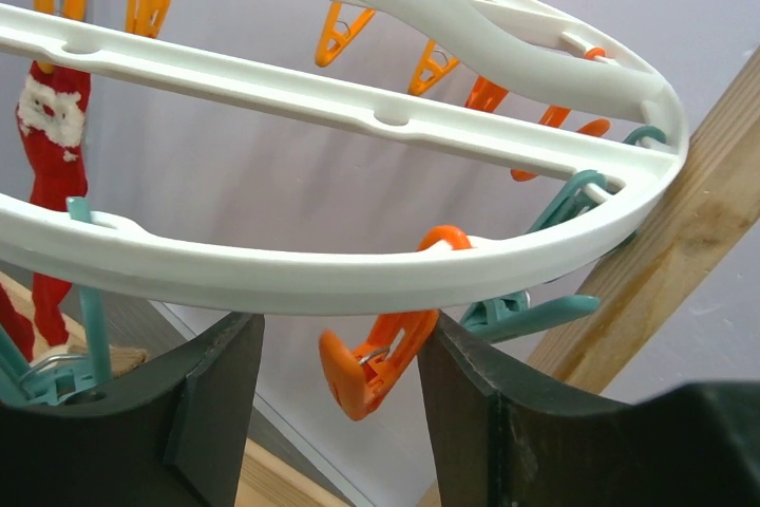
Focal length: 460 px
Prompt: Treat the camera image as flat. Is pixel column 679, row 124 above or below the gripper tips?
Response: Above

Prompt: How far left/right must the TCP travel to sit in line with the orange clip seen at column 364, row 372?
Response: Right by 9 millimetres

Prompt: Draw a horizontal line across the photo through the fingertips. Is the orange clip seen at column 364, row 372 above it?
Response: No

